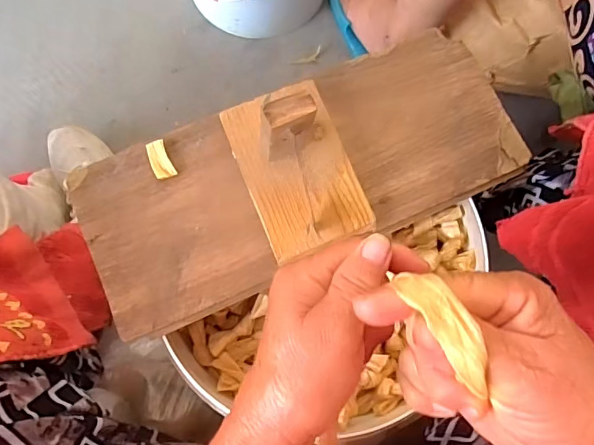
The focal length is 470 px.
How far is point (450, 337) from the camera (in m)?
0.192
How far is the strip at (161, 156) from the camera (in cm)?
42.3
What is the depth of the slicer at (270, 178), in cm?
41.4
